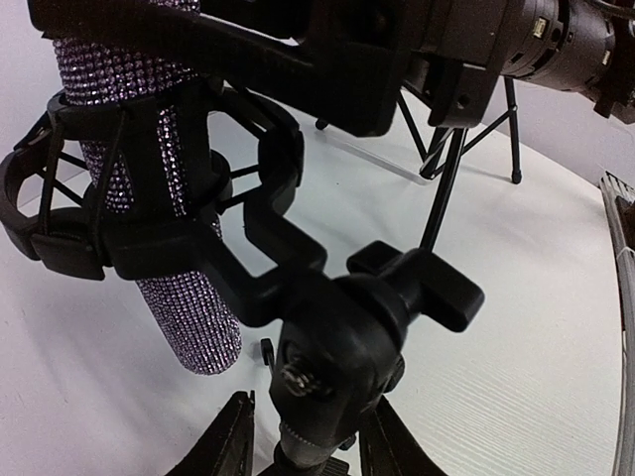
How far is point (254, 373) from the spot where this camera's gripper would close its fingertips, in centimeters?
15.9

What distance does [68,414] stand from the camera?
184mm

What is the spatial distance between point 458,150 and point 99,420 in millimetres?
377

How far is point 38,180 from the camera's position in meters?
0.365

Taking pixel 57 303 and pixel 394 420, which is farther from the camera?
pixel 57 303

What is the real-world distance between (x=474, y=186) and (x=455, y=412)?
13.82 inches

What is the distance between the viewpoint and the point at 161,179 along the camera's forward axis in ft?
0.317

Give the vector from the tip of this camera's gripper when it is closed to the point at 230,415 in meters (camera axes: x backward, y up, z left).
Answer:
(0.017, 0.006, 0.019)

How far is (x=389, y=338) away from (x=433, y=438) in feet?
0.682

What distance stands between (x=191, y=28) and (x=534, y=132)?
83.0 centimetres

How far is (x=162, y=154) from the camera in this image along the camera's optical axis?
0.093 m

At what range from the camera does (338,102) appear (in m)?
0.063

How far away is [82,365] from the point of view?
21.5 centimetres

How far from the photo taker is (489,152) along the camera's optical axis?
575 mm

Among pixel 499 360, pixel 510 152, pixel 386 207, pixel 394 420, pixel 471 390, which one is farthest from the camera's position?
pixel 510 152

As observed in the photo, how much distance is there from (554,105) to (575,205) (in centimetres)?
26.6

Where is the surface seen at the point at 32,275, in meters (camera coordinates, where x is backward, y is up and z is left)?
(-0.267, -0.044, 0.284)

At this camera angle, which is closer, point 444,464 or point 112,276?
point 444,464

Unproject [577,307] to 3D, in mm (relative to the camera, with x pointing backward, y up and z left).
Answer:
(-309, -91, -324)

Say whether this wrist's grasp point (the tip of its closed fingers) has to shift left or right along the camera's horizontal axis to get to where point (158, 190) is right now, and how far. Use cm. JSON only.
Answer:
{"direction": "left", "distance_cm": 4.6}

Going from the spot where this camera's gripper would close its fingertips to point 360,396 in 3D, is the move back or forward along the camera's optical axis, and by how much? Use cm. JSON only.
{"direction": "back", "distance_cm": 2.8}

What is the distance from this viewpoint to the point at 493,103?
0.675m

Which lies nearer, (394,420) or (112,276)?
(394,420)

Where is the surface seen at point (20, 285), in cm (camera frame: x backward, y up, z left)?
(-25.5, -5.4, 29.3)

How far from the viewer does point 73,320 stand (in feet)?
0.795

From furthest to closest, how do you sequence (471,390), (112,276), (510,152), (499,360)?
1. (510,152)
2. (112,276)
3. (499,360)
4. (471,390)

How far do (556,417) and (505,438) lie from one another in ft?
0.209
